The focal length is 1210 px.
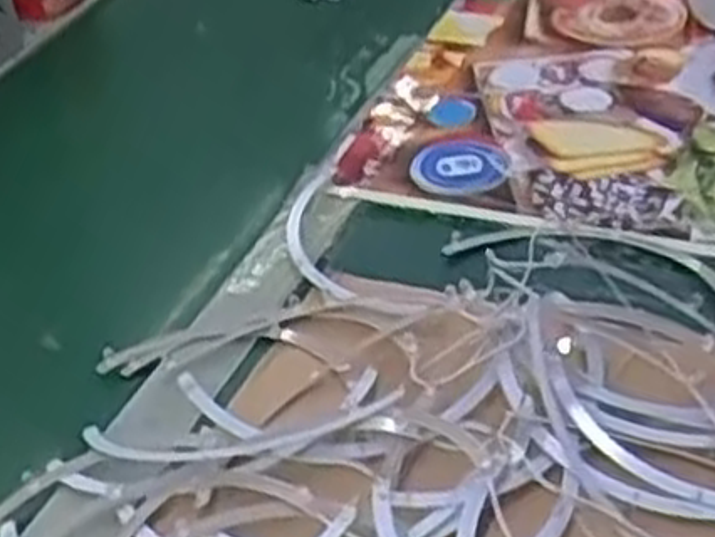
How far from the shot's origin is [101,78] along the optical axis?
104.5 cm

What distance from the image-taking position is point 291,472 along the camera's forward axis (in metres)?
0.53

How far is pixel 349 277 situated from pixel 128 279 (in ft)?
1.77

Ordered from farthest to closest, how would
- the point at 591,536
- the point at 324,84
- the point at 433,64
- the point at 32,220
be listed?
1. the point at 32,220
2. the point at 324,84
3. the point at 433,64
4. the point at 591,536

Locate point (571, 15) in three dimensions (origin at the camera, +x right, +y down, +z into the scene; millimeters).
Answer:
(159, -188, 888)

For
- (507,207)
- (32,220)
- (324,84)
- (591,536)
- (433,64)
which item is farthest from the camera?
(32,220)

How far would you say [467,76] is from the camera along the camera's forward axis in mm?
833

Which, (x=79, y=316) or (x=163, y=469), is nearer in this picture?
(x=163, y=469)

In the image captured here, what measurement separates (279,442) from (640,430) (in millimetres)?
159

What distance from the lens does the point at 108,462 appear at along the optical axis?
0.56 metres

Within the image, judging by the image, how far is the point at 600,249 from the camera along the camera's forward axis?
0.66 m

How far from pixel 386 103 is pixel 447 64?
0.240 ft

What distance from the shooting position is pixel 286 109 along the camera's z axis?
40.89 inches

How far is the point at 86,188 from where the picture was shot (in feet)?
3.63

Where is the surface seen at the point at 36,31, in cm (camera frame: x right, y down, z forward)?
(-26.8, -19.8, 99.9)

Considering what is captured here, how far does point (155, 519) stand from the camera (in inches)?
20.88

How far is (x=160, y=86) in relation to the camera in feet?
3.45

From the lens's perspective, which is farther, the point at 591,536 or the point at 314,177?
the point at 314,177

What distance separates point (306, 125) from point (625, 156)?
384 millimetres

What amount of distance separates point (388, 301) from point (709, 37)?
363 mm

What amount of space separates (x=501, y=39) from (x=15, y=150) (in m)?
0.46

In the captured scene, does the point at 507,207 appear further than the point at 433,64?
No

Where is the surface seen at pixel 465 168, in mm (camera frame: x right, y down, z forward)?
(67, -62, 739)
